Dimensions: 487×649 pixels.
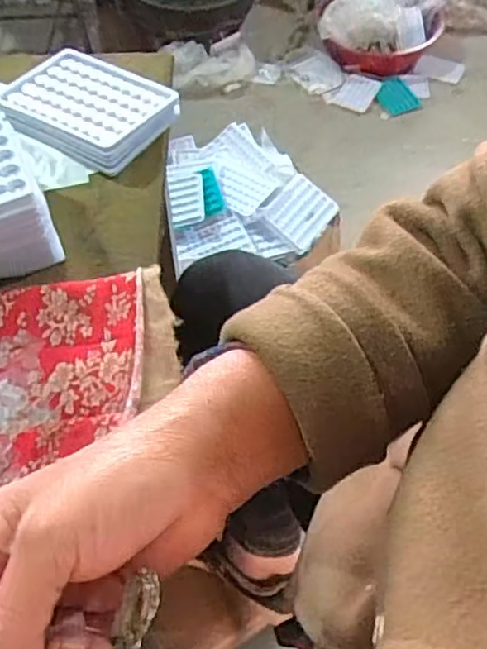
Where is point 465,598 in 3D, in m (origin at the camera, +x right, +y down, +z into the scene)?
(0.074, 0.091, 0.211)

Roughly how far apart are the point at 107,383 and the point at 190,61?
1.589 metres

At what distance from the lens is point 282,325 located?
0.883 ft

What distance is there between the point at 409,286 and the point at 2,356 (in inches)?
9.83

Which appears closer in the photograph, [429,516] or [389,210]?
[429,516]

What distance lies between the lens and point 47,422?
36.0 centimetres

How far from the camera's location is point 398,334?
0.274 m

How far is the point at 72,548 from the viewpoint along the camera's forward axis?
209 mm

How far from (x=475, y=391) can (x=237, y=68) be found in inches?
64.69

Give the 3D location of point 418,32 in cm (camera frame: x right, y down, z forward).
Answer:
(50.9, -84.9, 176.4)

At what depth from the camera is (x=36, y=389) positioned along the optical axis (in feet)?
1.217

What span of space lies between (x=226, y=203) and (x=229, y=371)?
0.718 metres

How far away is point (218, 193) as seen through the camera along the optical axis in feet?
3.133

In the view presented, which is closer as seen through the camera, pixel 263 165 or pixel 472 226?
pixel 472 226

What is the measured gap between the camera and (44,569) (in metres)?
0.206

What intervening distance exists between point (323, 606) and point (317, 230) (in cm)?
71.7

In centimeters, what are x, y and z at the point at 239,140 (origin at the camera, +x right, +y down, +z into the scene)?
(-0.7, -31.8, 104.6)

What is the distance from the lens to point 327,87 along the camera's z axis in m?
1.697

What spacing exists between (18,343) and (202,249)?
570 millimetres

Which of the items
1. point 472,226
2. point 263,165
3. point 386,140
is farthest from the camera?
point 386,140

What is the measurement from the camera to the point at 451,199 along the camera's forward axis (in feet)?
1.014

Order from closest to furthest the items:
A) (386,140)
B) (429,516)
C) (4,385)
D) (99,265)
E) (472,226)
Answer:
(429,516) → (472,226) → (4,385) → (99,265) → (386,140)
